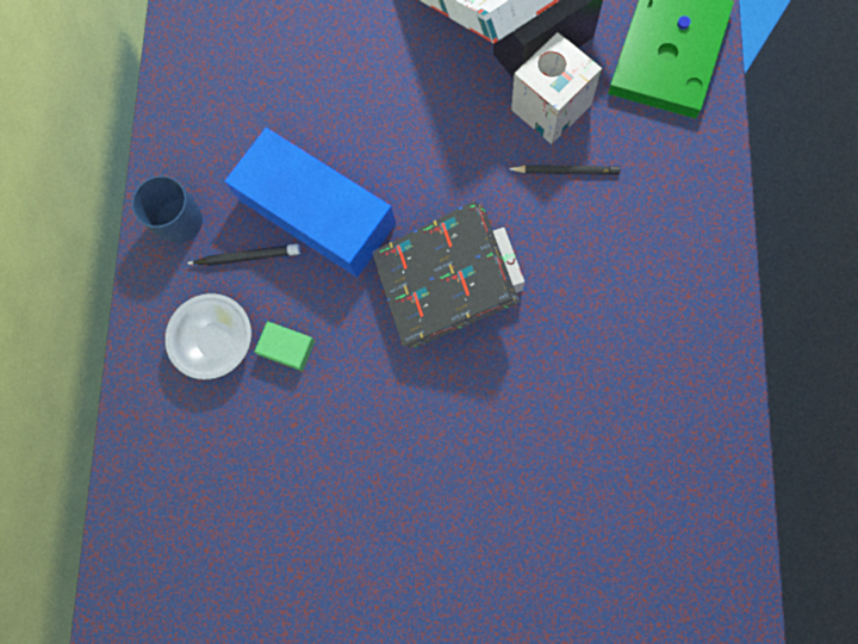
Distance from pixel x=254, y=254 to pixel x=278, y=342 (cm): 10.0 cm
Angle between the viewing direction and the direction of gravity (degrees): 14°
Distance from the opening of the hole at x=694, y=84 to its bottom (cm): 0.4 cm
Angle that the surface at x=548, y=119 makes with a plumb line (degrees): 0°
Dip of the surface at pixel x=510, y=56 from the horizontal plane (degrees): 90°
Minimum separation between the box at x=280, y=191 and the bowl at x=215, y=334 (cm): 9.1 cm
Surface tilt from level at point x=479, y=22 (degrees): 89°
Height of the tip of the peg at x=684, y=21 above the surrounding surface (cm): 0.6 cm
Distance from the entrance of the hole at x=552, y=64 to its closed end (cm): 2.7 cm
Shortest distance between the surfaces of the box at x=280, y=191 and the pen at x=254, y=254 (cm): 0.5 cm
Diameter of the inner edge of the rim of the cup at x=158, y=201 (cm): 5.2 cm
